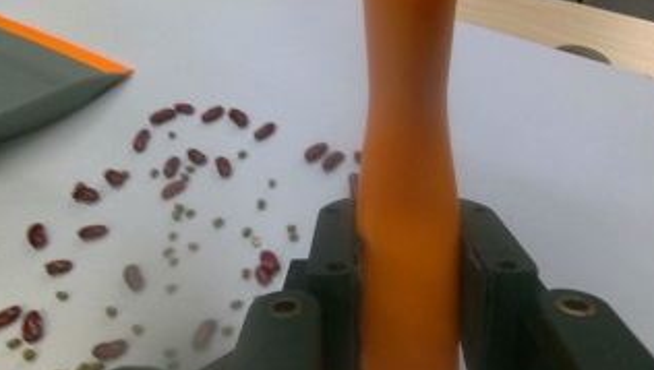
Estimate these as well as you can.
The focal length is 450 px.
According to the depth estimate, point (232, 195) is 26.7 centimetres from the camera.
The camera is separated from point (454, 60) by 32.2 centimetres.
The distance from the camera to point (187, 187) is 27.5 centimetres.
